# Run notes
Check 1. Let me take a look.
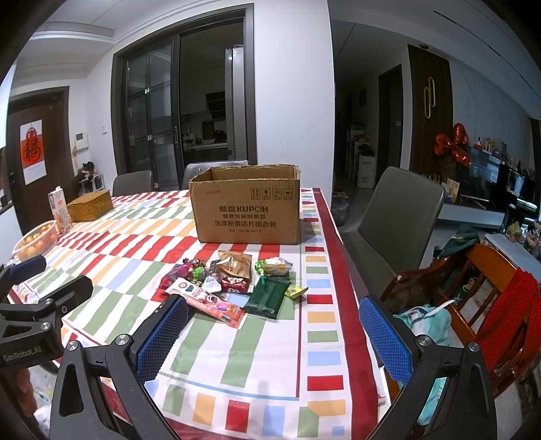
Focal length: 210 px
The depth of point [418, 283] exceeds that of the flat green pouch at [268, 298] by 0.12 metres.
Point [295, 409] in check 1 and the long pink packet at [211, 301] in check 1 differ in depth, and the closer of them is point [295, 409] in check 1.
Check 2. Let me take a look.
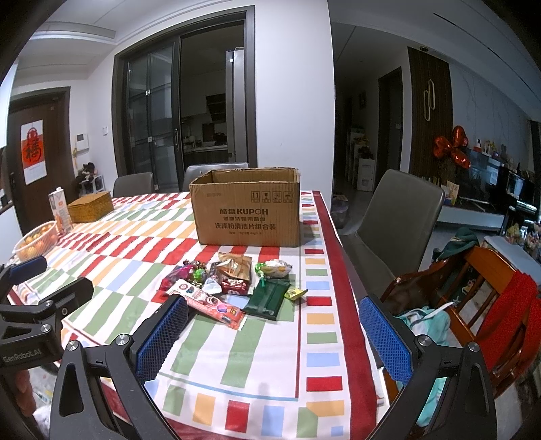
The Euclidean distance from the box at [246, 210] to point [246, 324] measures 0.23 metres.
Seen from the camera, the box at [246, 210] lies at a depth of 0.43 metres.
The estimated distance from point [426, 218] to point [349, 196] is 2.78 metres.
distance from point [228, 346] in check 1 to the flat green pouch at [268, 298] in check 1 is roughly 0.10 metres
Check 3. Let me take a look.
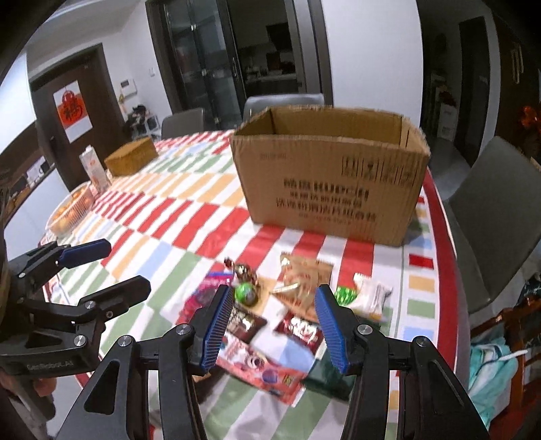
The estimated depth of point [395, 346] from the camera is 0.07 metres.
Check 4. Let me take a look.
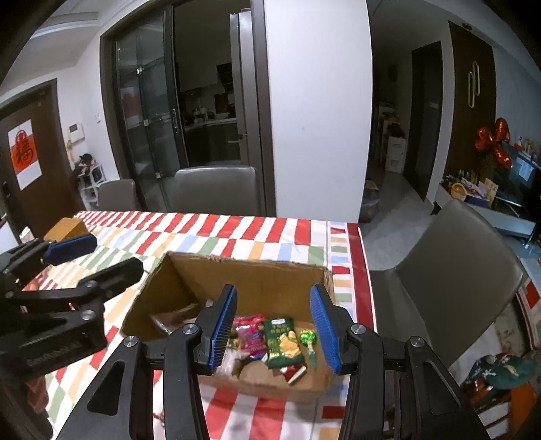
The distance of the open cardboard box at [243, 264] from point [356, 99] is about 1.16 metres.
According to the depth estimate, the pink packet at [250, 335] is 0.29 metres from the camera.
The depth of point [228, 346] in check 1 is 0.24 metres.
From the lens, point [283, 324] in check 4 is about 0.30 metres away.
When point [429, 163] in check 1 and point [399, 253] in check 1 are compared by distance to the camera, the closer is point [399, 253] in check 1.
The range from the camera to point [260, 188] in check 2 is 0.40 metres.
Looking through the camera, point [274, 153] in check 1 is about 1.53 metres away.
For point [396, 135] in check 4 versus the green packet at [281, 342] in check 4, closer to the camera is the green packet at [281, 342] in check 4.
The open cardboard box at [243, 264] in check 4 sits 0.26 metres from the camera.
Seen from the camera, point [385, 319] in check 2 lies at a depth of 0.08 metres.
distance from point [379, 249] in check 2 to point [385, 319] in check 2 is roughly 0.83 metres
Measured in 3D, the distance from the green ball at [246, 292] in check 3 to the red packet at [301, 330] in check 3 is 0.07 metres.
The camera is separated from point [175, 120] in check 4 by 1.29 metres.
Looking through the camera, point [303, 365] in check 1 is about 0.21 metres away.
